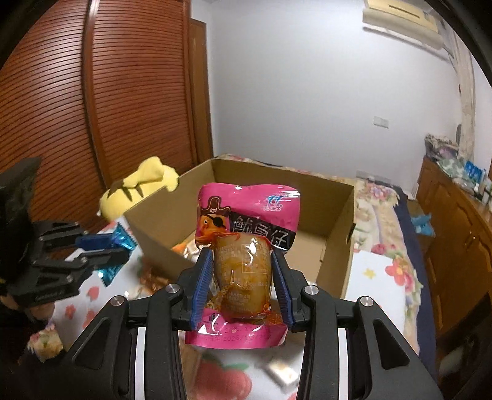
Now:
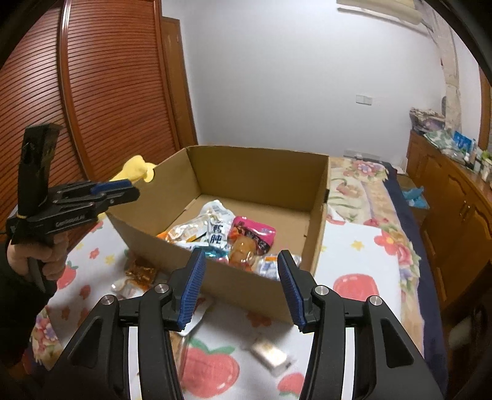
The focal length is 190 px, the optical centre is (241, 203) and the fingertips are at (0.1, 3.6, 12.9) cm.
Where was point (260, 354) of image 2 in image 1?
[273, 372]
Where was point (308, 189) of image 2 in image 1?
[329, 216]
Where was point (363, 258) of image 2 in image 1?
[374, 286]
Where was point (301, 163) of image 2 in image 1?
[327, 190]
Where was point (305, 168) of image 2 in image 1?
[330, 196]
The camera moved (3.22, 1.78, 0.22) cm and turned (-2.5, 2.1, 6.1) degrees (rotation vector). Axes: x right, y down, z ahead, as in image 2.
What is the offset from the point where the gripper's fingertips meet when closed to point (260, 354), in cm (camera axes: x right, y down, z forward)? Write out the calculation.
Match in image 1: (273, 372)
Lens distortion: too large to triangulate
Depth by eye ≈ 16.1 cm
Right of the camera ≈ 2.2 cm
Down from the camera ≈ 16.8 cm
From the fingertips = (right, down, depth) - fingertips = (2.2, 16.8, 16.1) - (0.1, 3.6, 12.9) = (2.1, 13.2, 3.2) cm
Is that point where the fingertips would close? no
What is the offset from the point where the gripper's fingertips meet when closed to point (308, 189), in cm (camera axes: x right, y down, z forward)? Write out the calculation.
Match in image 1: (329, 216)
Lens distortion: too large to triangulate
Depth by eye ≈ 33.4 cm
Right of the camera ≈ 12.4 cm
Down from the camera ≈ -2.6 cm
From the fingertips = (right, down, depth) - fingertips = (12.4, -2.6, 33.4) - (0.1, 3.6, 12.9) = (12.3, -6.2, 20.5) cm
Is that point where the fingertips would close? no
